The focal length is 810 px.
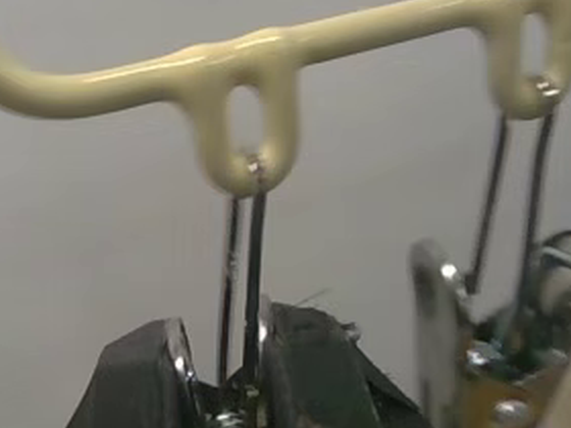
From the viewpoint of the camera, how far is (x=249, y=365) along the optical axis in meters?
0.095

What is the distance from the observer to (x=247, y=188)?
3.43 inches

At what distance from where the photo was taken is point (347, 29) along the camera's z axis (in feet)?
0.330

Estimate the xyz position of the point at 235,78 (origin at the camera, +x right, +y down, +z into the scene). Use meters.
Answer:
(-0.006, -0.015, 0.091)

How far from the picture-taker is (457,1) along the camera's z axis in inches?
4.27

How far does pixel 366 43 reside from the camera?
10.2 cm

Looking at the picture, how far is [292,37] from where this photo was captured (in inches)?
3.81

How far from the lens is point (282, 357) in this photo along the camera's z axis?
8.5 cm

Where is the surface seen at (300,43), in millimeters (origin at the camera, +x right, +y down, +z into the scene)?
(2, -19, 97)

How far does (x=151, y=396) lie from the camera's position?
8.1 centimetres

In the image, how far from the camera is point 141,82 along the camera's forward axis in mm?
88

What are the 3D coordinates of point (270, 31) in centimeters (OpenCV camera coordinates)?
(-0.2, -2.1, 9.6)
